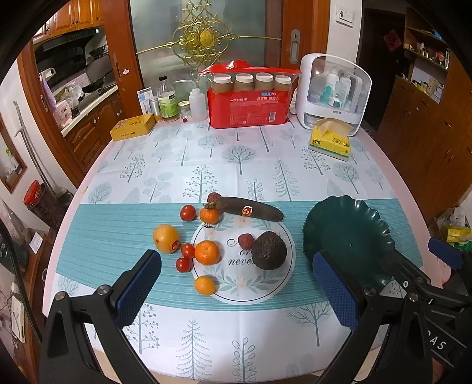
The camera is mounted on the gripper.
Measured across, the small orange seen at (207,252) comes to 4.3 cm.
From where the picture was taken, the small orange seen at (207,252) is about 29.8 cm away.
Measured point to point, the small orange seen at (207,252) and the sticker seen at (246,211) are 11.6 cm apart.
